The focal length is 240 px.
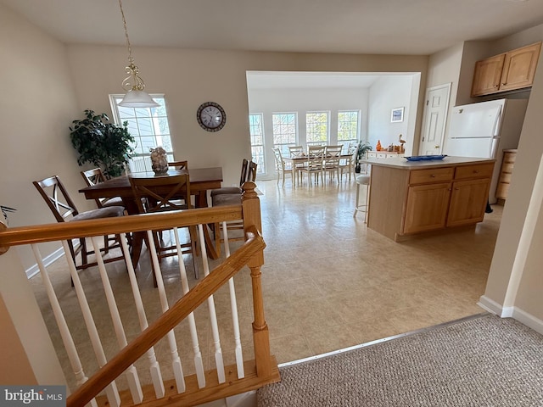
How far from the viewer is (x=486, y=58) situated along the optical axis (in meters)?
3.92

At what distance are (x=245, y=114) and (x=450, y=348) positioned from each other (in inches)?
157

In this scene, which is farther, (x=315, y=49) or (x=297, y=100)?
(x=297, y=100)

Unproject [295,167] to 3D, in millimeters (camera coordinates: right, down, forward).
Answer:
(592, -883, 5805)

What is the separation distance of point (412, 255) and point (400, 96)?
211 inches

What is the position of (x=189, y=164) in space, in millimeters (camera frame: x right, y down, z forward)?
(-1436, -692, 4160)

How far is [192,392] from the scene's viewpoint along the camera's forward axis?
111 centimetres

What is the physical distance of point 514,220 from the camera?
1.43 meters

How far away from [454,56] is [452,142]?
1523 mm

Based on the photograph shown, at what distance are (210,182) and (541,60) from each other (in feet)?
7.48

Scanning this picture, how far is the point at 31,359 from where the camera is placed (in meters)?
0.95

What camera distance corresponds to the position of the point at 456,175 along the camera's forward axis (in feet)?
8.45

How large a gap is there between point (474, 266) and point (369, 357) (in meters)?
1.58

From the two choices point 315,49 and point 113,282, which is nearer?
point 113,282

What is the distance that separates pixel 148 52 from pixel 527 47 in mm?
5493

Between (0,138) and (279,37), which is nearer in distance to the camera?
(0,138)

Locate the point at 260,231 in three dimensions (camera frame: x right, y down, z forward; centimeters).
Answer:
(-5, 12, 102)

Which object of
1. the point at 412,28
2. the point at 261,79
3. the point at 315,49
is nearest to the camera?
the point at 412,28

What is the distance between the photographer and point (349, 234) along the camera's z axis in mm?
2941

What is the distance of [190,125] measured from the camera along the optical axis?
4.00 metres

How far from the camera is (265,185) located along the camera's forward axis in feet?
20.6

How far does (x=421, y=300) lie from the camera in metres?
1.76

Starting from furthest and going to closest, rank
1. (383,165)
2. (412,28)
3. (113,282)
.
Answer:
(412,28), (383,165), (113,282)
